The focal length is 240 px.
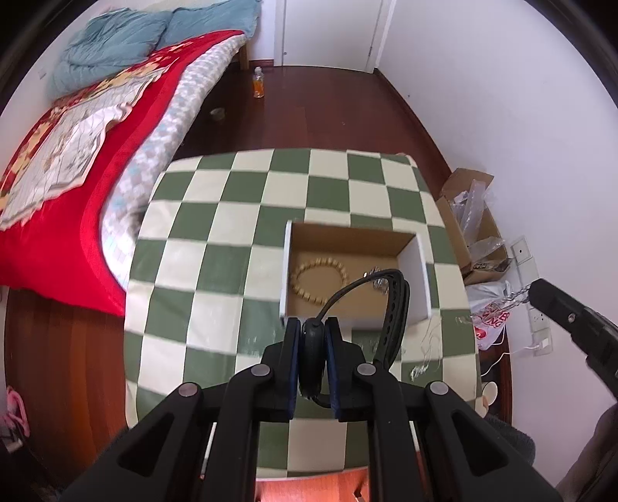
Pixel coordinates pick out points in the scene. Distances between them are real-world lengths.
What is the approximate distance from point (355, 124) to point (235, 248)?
126.1 centimetres

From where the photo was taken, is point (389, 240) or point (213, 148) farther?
point (213, 148)

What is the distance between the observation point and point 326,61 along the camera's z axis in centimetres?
160.7

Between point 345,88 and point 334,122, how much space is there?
0.605 metres

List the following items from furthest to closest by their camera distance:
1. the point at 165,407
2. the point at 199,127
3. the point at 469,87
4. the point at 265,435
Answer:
the point at 199,127 > the point at 469,87 > the point at 265,435 > the point at 165,407

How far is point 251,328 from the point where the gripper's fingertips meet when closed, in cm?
19.7

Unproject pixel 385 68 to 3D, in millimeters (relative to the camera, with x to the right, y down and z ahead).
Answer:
(664, -1705, 1497)

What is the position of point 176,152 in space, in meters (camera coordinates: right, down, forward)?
(-0.355, -0.289, 0.509)

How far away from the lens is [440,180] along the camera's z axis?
1.111 meters

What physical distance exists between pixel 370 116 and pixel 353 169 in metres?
1.194

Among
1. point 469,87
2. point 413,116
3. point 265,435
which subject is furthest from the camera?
point 413,116

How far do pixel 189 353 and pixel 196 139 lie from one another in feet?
4.008

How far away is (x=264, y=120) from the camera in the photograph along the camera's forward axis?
1.182 m

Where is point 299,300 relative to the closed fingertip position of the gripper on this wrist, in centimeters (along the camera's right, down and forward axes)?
(-1.5, 1.8, 19.1)

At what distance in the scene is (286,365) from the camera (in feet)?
0.263

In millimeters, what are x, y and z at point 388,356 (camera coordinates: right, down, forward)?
(40, 48, 110)

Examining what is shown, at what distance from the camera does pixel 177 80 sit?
0.549m

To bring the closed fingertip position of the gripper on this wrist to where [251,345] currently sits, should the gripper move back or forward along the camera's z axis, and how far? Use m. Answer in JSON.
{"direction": "forward", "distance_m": 0.162}

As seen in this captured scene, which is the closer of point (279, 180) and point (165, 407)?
point (165, 407)

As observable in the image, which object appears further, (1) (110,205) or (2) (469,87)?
(2) (469,87)

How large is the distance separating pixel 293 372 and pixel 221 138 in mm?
1325

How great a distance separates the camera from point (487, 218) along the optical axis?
2.545 feet

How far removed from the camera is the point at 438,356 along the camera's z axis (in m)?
0.303

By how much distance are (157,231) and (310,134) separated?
3.455ft

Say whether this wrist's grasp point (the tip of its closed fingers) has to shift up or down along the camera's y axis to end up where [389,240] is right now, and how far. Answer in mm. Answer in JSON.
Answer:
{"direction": "up", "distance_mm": 65}

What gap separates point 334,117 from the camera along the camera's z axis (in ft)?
4.096

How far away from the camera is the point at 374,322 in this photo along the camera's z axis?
0.883ft
